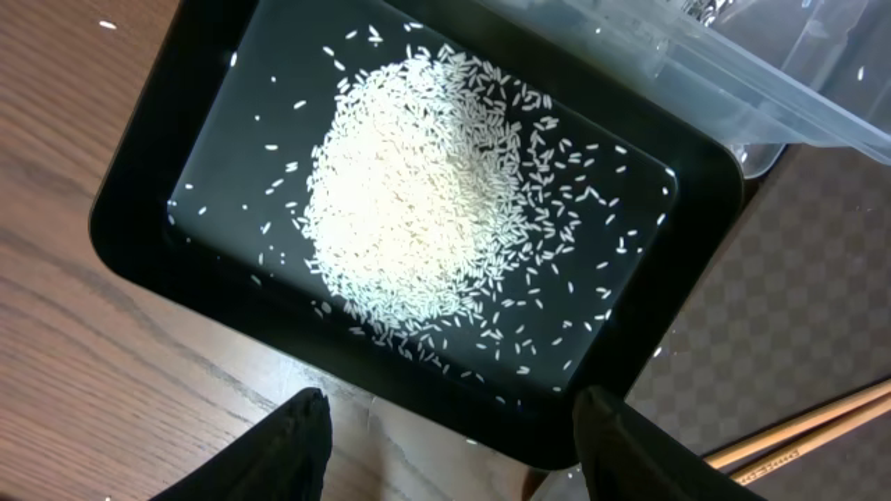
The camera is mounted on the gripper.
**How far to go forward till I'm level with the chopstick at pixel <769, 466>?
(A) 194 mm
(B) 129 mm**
(B) 129 mm

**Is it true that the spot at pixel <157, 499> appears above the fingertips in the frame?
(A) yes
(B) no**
(B) no

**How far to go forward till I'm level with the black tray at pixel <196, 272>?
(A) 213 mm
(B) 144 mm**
(B) 144 mm

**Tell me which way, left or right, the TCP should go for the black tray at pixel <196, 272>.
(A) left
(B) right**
(A) left

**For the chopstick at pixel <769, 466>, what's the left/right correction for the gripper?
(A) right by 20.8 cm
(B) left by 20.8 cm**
(A) right by 20.8 cm

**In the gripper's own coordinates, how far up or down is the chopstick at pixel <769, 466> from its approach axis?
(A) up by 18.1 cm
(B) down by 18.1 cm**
(B) down by 18.1 cm

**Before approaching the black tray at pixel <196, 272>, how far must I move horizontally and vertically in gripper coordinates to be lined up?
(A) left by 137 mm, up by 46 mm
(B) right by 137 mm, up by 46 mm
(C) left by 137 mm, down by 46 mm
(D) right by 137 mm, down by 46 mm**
(C) left by 137 mm, down by 46 mm

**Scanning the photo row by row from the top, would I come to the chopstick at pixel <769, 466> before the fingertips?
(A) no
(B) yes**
(A) no

